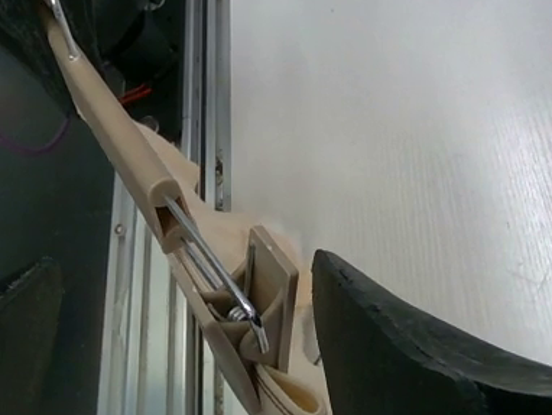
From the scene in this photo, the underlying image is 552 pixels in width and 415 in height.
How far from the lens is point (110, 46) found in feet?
1.658

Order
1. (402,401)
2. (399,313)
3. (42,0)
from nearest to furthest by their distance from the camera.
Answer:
1. (402,401)
2. (399,313)
3. (42,0)

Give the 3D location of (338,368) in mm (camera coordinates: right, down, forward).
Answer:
(13, 33, 121)

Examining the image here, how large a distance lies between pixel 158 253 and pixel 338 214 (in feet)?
0.549

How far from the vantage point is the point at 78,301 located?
53.4cm

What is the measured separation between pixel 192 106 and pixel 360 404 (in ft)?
1.573

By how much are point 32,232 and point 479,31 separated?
471 millimetres

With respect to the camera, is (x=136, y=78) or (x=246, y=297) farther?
(x=136, y=78)

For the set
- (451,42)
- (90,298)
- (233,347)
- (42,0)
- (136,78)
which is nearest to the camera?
(233,347)

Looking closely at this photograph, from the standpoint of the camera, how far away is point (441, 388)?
0.230 ft

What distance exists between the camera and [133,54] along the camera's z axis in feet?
1.787

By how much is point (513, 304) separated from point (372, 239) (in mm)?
105

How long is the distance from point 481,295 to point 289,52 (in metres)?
0.275

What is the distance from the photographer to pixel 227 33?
58.0 cm

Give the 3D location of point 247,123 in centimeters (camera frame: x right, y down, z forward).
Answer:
(-2.7, -7.8, 53.0)

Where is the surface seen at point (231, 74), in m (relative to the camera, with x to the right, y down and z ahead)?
(-0.044, -0.131, 0.560)

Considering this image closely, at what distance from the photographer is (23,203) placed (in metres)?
0.614

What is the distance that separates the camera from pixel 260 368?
15.1cm

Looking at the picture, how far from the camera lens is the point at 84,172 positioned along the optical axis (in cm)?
59.0

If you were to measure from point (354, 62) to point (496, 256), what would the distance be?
0.203m

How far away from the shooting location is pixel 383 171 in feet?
1.511

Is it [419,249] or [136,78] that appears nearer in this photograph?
[419,249]

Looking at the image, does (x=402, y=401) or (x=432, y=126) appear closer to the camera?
(x=402, y=401)
